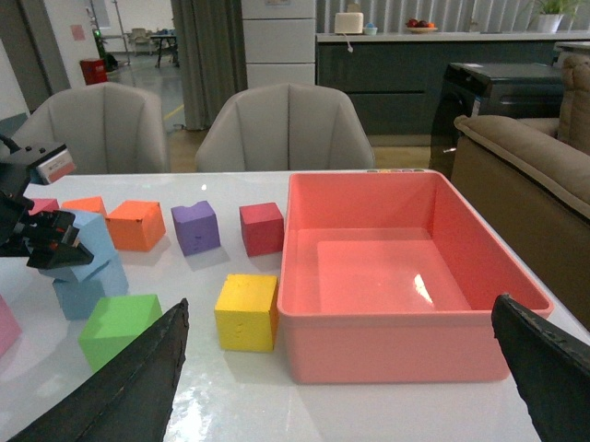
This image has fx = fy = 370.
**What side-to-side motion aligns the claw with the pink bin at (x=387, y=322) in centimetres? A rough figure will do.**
7 to the right

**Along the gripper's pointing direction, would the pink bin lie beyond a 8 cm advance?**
yes

